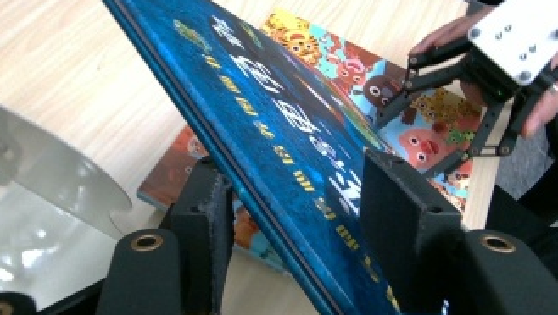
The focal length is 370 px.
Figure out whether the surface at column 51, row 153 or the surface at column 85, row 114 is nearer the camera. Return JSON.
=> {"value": "surface at column 51, row 153"}
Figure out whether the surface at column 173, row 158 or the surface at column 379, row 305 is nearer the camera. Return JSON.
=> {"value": "surface at column 379, row 305"}
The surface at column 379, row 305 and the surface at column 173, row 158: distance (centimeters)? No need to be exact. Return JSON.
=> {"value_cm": 25}
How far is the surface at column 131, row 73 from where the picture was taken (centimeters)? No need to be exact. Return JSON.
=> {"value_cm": 37}
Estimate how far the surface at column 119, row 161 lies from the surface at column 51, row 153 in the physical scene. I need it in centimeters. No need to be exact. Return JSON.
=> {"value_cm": 16}
